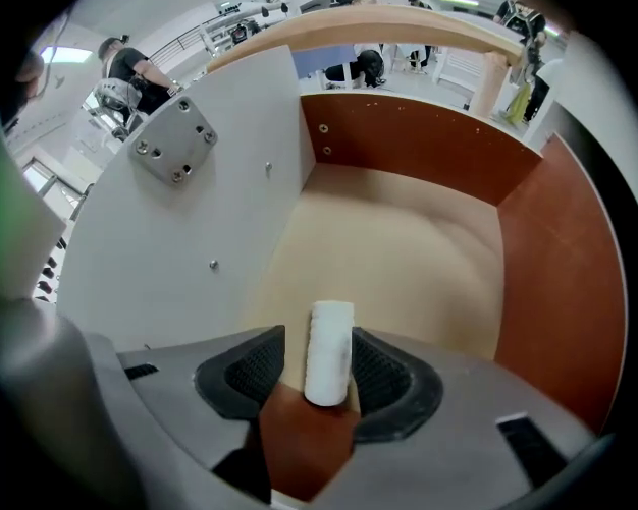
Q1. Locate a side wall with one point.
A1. (194, 227)

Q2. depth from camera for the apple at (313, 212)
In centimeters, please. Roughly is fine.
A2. Not in view

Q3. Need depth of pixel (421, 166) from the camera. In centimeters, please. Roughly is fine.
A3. About 15 cm

